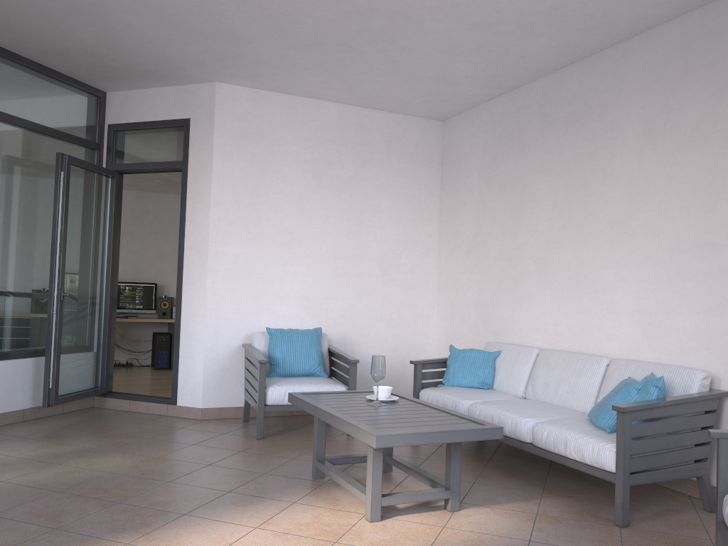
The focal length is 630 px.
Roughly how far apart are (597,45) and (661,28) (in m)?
0.46

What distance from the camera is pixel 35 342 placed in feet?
17.0

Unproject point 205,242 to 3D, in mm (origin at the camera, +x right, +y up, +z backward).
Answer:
(-1356, 265, -5404)

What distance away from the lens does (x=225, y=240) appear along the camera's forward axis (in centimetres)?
546

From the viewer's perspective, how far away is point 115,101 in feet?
19.1

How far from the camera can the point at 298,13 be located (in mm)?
4064

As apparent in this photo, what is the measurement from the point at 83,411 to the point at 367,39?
3.95 meters

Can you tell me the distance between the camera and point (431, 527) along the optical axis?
3.03m

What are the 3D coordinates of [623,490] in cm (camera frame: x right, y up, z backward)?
(129, -108, -312)

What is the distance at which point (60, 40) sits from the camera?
15.3 ft

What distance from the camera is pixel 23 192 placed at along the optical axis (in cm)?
506

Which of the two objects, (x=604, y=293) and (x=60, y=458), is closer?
(x=60, y=458)

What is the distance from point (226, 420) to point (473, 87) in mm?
3522

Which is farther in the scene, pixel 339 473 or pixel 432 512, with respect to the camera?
pixel 339 473

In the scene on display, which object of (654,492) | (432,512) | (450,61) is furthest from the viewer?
(450,61)

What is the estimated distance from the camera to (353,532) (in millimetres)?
2934

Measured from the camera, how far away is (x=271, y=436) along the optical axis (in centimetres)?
484

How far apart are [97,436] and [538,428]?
3125 millimetres

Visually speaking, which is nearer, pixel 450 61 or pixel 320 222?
pixel 450 61

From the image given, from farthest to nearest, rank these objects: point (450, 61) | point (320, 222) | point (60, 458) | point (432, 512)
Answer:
1. point (320, 222)
2. point (450, 61)
3. point (60, 458)
4. point (432, 512)

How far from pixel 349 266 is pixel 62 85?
9.65 feet

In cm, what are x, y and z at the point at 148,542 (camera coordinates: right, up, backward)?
(-93, -117, -273)

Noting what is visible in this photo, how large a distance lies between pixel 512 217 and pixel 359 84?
1.72 meters
